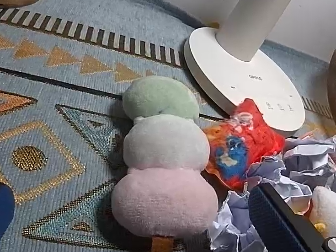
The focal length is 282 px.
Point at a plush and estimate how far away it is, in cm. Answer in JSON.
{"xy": [161, 163], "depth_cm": 14.6}
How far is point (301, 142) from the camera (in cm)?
18.1
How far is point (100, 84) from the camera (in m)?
0.211
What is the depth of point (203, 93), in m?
0.250
